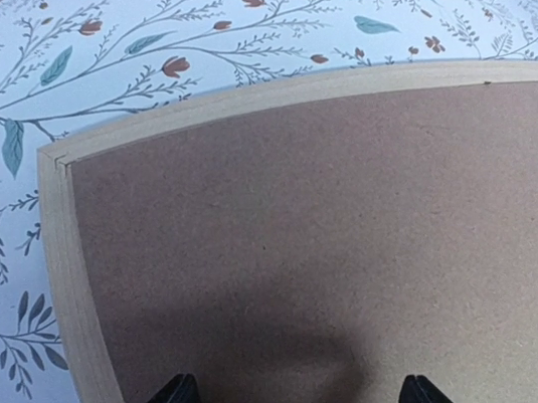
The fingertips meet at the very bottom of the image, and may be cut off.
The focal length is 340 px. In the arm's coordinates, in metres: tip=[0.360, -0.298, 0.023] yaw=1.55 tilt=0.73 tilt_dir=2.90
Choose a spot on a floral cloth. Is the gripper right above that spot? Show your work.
Floral cloth: at (77, 57)
Spot straight below the gripper: (289, 380)
Gap right in the picture ~ -0.121 m
Gap up in the picture ~ 0.158 m
Picture right, in the arm's axes = (cos(yaw), sin(yaw)) = (cos(1.55), sin(1.55)) = (0.021, 1.000)
Picture up, in the arm's axes = (-sin(yaw), cos(yaw)) = (-1.000, 0.021)
Move = gap right * picture right + gap up * picture up = -0.121 * (0.021, 1.000) + 0.158 * (-1.000, 0.021) = (-0.161, -0.118) m
Goal = tip + move = (0.360, -0.298) + (-0.161, -0.118) = (0.199, -0.416) m
Distance to move = sqrt((-0.161)**2 + (-0.118)**2) = 0.200 m
Lined up (within 0.02 m)? 0.200 >= 0.02, so no
